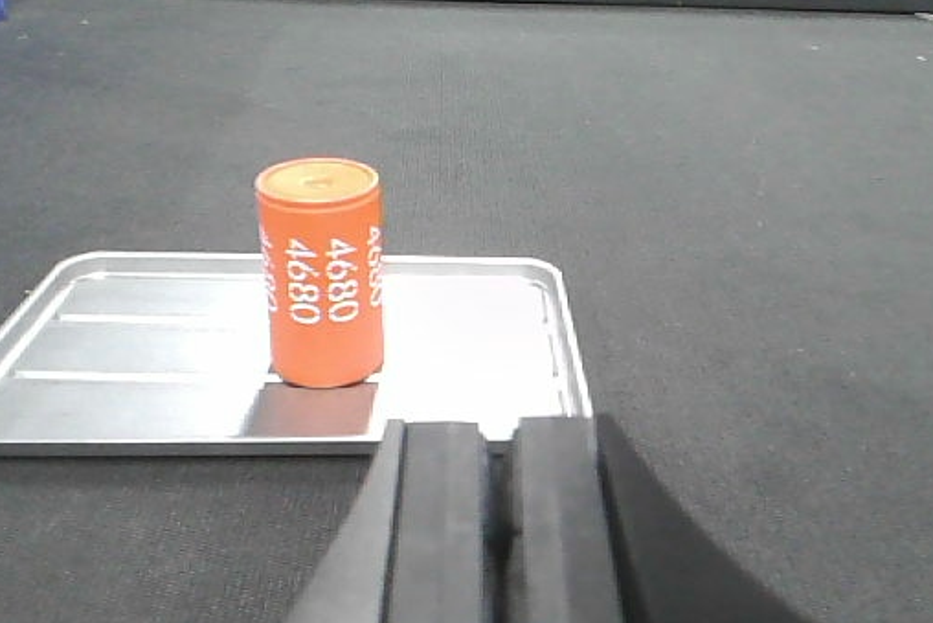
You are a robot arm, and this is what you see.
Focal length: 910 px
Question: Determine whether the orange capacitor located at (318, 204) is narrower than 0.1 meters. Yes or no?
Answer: Yes

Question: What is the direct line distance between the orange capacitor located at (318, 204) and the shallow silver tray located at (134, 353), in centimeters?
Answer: 11.3 centimeters

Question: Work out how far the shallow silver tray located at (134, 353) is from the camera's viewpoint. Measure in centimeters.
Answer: 37.6 centimeters

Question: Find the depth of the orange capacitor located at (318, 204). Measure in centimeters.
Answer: 32.9 centimeters

